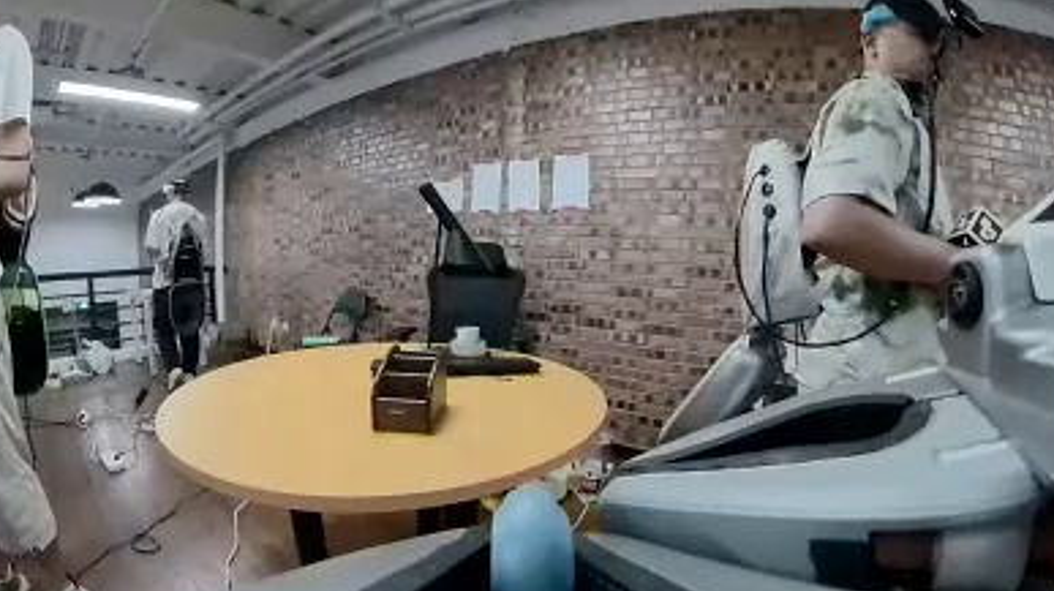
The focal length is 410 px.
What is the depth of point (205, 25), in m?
2.086
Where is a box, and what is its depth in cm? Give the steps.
Pixel: (407, 388)
Edges: (371, 389), (445, 389)
Size in the image = 445 − 371 = 74 px
Physical size ≈ 13.2 cm
Depth = focal length × physical size ÷ size in the image = 410 × 13.2 ÷ 74 = 73.1 cm
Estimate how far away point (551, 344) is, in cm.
235.4
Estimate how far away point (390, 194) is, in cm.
286.7
